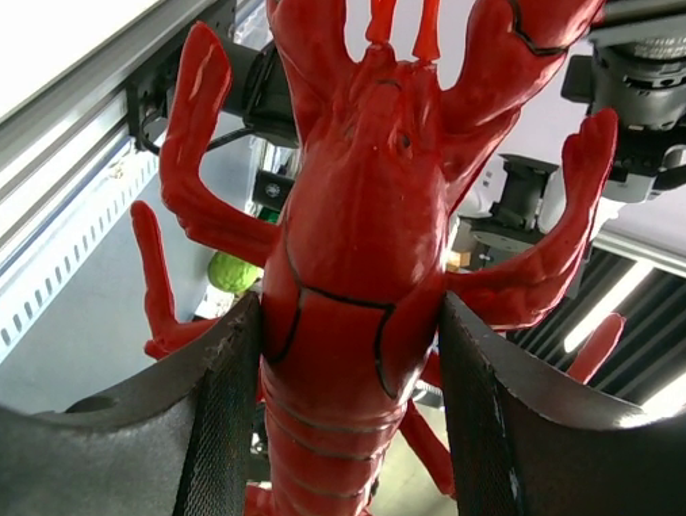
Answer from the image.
Q1. Give the depth of the spot at pixel (4, 328) relative to the camera.
A1. 0.342 m, roughly.

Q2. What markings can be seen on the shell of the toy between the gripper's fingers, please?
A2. Thin black curved lines

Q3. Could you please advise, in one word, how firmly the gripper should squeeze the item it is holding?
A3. Gently

Q4. I'd like the distance from the camera to the crab seen at (374, 220).
A4. About 0.114 m.

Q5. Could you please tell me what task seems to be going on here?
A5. Gripping a red toy lobster

Q6. Tell me which of the spot at pixel (223, 431) and the spot at pixel (60, 247) is more distant from the lens.
A6. I'd go with the spot at pixel (60, 247).

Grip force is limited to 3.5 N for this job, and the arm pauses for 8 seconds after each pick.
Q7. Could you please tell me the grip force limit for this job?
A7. The grip force limit for this job is 3.5 N.

